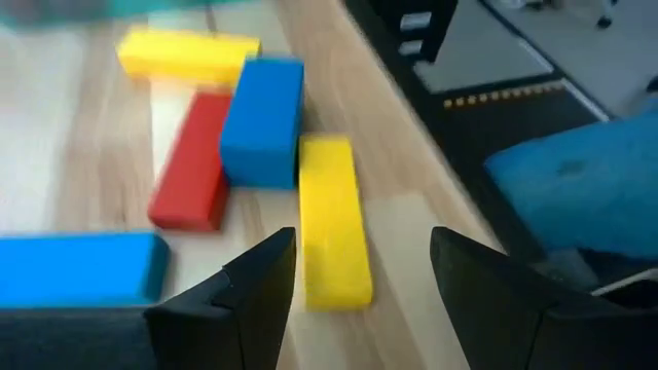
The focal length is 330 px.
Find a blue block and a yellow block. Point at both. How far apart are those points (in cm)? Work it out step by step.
Blue block: at (95, 270), depth ≈ 11.2 cm
Yellow block: at (334, 248), depth ≈ 12.5 cm
Offset across the image ≈ 8.2 cm
Depth offset = 12.5 - 11.2 = 1.3 cm
Total distance = √(offset across the image² + depth offset²) = √(8.2² + 1.3²) = 8.3 cm
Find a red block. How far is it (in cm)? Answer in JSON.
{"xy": [188, 200], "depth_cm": 13.1}
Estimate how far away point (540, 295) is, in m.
0.064
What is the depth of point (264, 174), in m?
0.145
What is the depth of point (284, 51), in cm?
21.9
